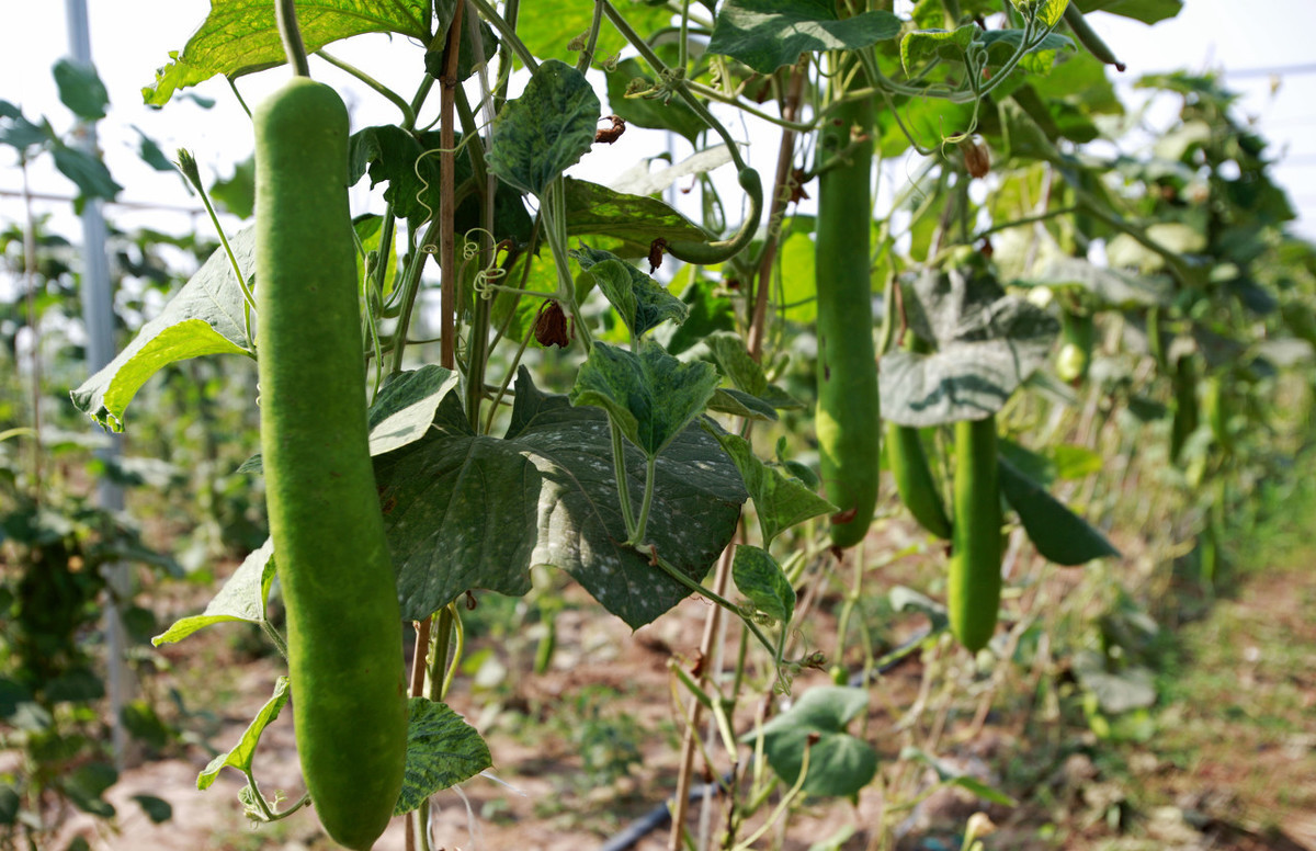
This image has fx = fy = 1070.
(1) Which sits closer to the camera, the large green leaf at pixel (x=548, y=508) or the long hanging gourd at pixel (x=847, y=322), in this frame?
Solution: the large green leaf
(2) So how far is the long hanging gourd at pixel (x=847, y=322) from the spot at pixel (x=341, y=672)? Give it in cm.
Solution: 57.5 cm
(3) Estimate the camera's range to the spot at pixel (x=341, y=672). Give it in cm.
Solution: 46.2 cm
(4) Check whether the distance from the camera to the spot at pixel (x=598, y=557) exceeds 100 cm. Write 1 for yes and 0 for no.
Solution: 0
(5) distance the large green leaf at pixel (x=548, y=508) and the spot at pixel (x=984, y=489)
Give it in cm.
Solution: 67.3 cm
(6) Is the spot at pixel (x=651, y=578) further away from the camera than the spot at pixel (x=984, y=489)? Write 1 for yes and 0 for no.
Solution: 0
